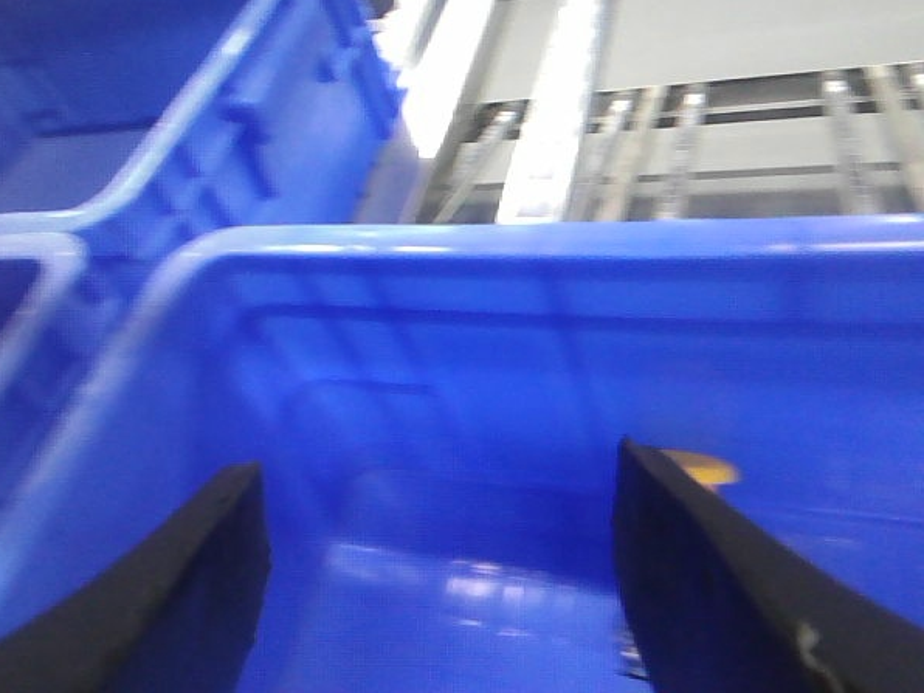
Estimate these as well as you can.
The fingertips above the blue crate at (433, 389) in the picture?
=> No.
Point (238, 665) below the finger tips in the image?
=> Yes.
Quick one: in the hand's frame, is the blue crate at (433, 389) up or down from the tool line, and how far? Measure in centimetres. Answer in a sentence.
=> The TCP, moving up or down in the tool frame to center on the blue crate at (433, 389), needs to go 6 cm down.
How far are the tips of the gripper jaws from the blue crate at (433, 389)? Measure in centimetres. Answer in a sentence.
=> The straight-line distance between the gripper tips and the blue crate at (433, 389) is 18 cm.
